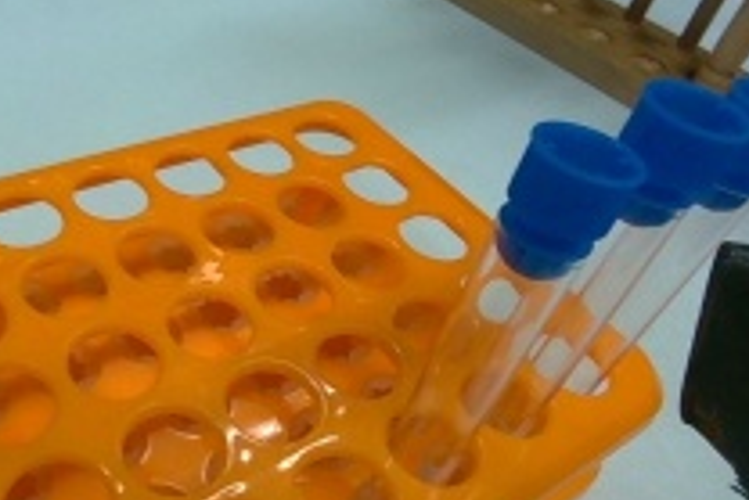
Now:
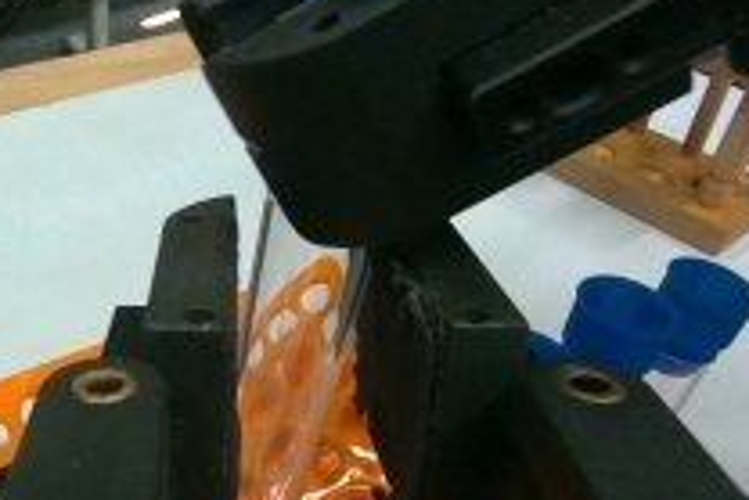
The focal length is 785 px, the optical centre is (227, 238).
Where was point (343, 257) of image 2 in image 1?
moved
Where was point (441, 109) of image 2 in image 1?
moved
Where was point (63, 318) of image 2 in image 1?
[24, 151]
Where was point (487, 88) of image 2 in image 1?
moved
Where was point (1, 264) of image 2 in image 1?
out of view
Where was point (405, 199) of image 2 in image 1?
moved
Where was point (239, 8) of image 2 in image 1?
moved
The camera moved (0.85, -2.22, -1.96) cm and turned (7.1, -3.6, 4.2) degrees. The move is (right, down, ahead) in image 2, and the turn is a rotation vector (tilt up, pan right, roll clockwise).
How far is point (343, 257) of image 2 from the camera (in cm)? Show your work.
Match in image 1: it moved, so can't triangulate
Depth by eye ≈ 8.0 cm
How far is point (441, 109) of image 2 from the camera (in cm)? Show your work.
Match in image 1: it moved, so can't triangulate
Depth by eye ≈ 7.0 cm
